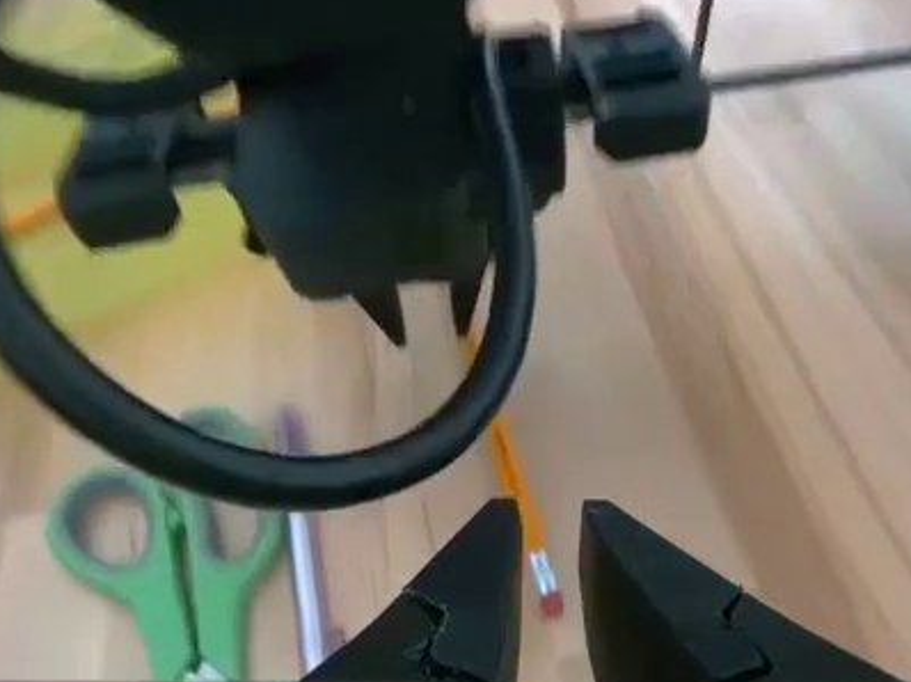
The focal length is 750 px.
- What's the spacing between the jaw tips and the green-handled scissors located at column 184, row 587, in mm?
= 170
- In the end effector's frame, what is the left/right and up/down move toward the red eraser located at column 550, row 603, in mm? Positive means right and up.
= 9, -82
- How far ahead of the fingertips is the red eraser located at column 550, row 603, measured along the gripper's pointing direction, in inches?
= 3.7
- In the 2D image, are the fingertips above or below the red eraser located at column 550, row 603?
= above
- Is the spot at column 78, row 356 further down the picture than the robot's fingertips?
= no
